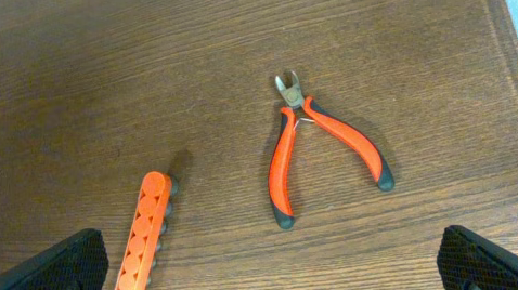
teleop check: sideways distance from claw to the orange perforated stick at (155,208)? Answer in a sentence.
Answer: Lining my fingers up with the orange perforated stick at (155,208) takes a sideways move of 8.4 centimetres left.
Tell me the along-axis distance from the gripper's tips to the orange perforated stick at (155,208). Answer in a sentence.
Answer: The forward offset of the orange perforated stick at (155,208) from the gripper's fingertips along the approach axis is 12.5 centimetres.
